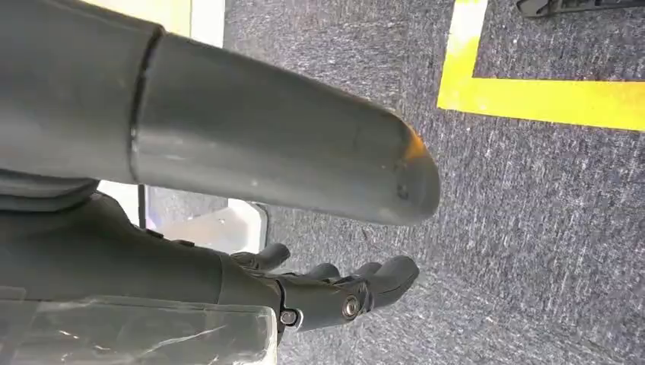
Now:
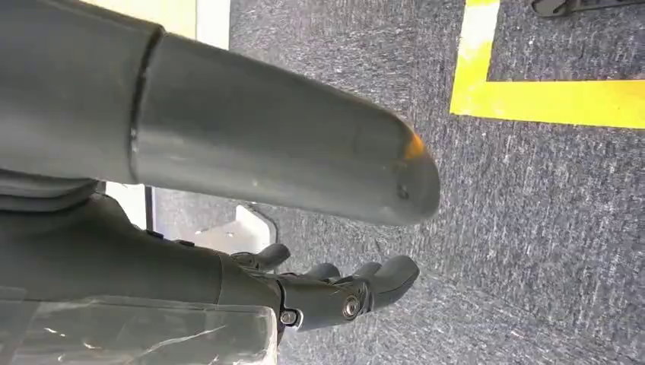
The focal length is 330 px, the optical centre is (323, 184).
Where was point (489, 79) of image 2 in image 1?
[475, 75]
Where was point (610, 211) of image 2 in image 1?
[580, 205]
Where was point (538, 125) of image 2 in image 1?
[519, 121]
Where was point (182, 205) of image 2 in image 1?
[174, 191]
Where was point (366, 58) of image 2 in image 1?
[358, 50]
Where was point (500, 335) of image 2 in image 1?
[476, 321]
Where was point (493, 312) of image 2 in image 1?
[470, 299]
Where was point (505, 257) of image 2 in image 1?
[483, 247]
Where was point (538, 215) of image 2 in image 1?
[516, 208]
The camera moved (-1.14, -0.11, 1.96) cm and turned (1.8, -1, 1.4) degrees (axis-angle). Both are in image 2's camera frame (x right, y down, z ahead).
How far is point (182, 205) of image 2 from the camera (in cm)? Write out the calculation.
Match in image 1: (174, 191)
Lens distortion: small
With the camera's turn undone = (174, 191) rotated by (-1.8, 1, -1.4) degrees = (181, 205)
Shift in x = 181 - 182 = -1 px, too small to triangulate
Depth by eye ≈ 179.0 cm
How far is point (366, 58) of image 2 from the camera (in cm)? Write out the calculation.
Match in image 1: (358, 50)
Lens distortion: small
With the camera's turn undone = (358, 50) rotated by (-1.8, 1, -1.4) degrees = (360, 61)
Shift in x = 360 - 366 = -6 px, too small to triangulate
Depth by eye ≈ 78.7 cm
